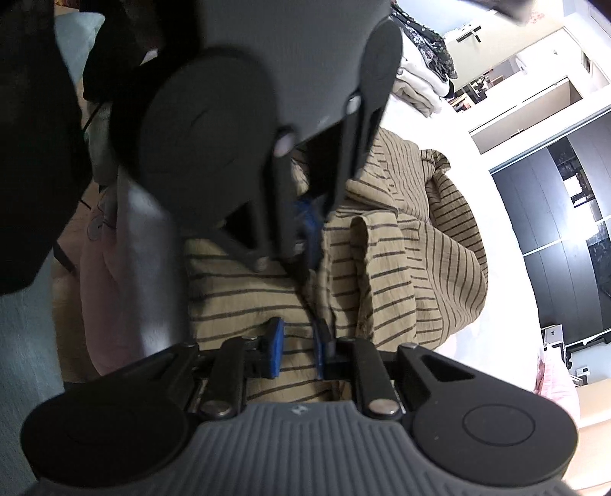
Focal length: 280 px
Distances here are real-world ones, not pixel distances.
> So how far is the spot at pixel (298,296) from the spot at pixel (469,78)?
287.0 cm
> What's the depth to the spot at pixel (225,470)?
3.8 cm
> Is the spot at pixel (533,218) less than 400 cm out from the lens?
Yes
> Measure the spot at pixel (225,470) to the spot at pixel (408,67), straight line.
68.5 cm
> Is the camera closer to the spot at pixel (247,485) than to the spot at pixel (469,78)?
Yes
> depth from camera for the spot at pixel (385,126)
45.7 cm
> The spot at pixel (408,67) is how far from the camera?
49.0 cm
